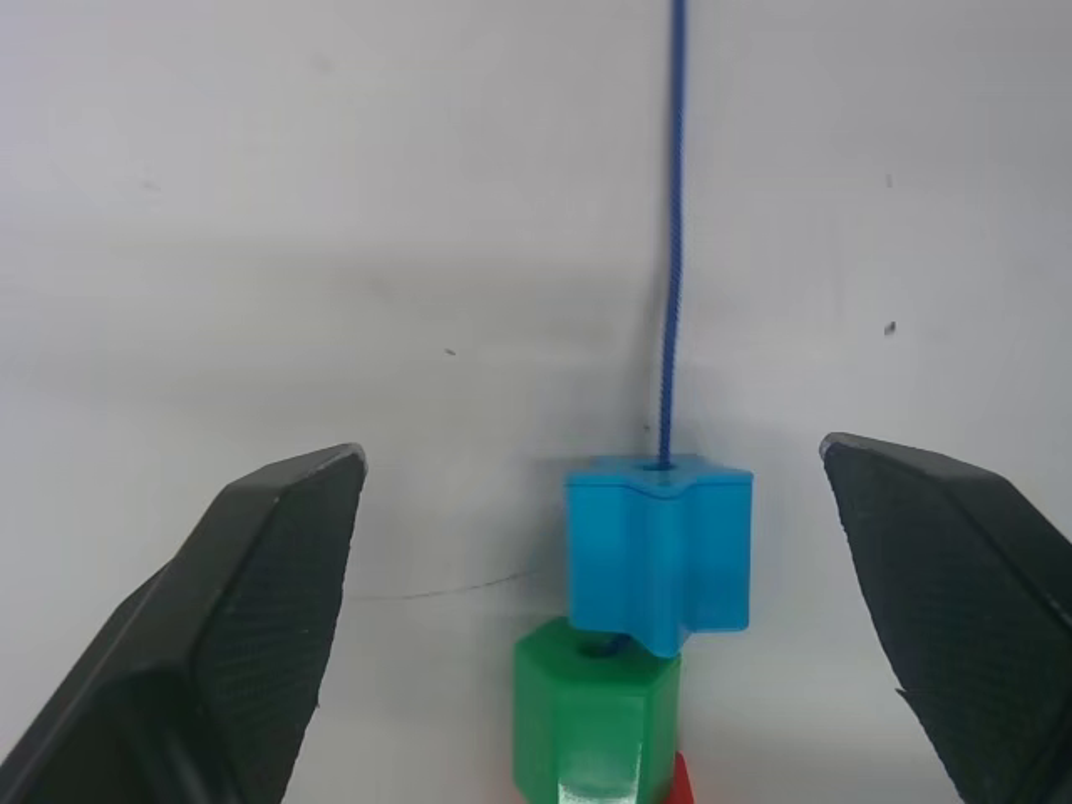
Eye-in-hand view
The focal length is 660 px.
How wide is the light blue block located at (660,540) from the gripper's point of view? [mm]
30 mm, roughly.
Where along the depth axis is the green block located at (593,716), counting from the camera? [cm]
Somewhere near 11.3 cm.
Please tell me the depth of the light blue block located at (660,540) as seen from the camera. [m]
Estimated at 0.107 m.
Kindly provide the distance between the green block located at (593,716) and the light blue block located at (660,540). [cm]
3.4 cm or so.
